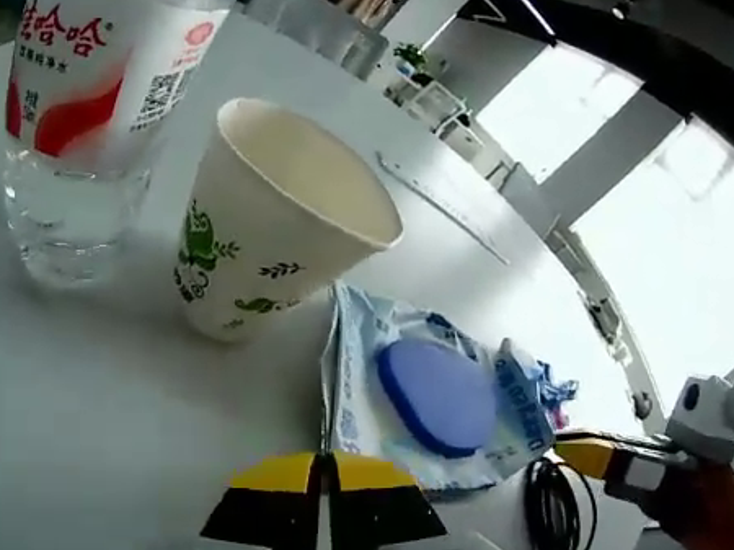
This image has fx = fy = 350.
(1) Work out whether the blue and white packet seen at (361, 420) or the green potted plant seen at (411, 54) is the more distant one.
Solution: The green potted plant.
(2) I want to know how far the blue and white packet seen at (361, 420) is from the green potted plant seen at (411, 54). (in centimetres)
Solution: About 391.4 centimeters.
